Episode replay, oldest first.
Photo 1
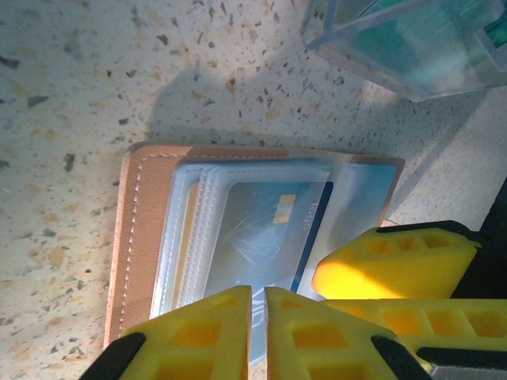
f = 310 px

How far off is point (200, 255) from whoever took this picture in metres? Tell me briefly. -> Maybe 0.091 m.
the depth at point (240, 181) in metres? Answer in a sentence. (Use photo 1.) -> That's 0.088 m.
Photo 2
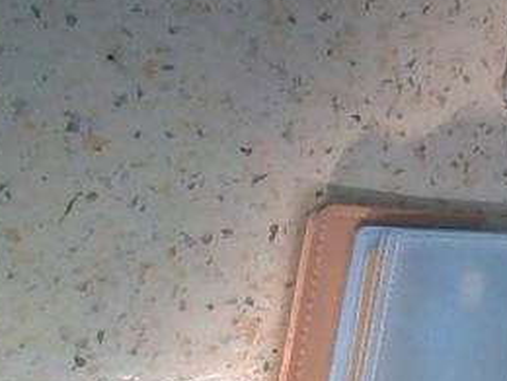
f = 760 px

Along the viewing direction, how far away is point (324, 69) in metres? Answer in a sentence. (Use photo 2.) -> Its depth is about 0.186 m.
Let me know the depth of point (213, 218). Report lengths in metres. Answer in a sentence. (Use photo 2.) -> I'd say 0.181 m.
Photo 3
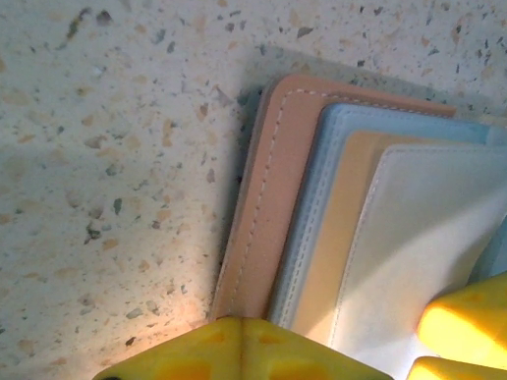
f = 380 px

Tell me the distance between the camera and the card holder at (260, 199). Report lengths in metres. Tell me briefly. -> 0.081 m.
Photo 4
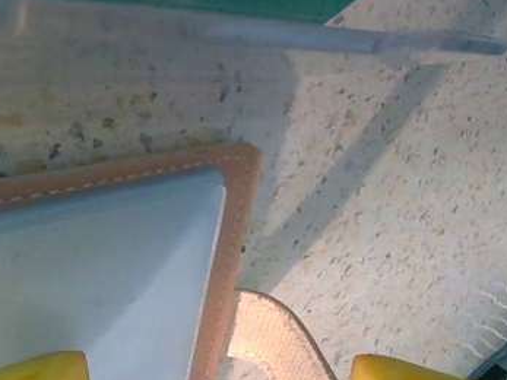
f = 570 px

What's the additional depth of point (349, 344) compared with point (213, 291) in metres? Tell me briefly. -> Close to 0.084 m.
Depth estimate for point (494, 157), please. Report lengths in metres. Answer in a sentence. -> It's 0.245 m away.
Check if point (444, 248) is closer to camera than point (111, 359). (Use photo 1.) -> no
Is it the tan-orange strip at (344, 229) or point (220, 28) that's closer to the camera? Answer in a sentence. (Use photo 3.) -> The nearer one is point (220, 28).
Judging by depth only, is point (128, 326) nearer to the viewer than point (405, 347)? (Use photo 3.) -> yes
